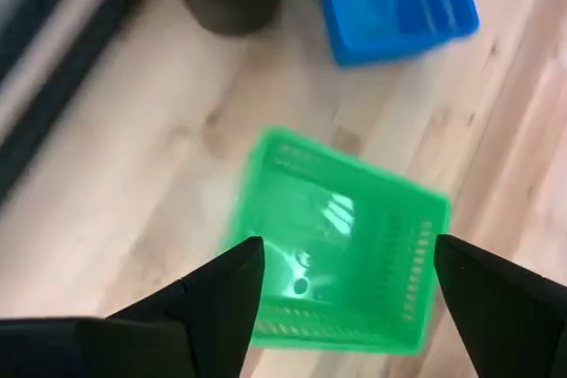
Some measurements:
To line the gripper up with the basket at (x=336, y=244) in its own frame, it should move 0.005 metres to the right and 0.088 metres down.
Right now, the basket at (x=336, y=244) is 0.189 metres from the gripper tips.
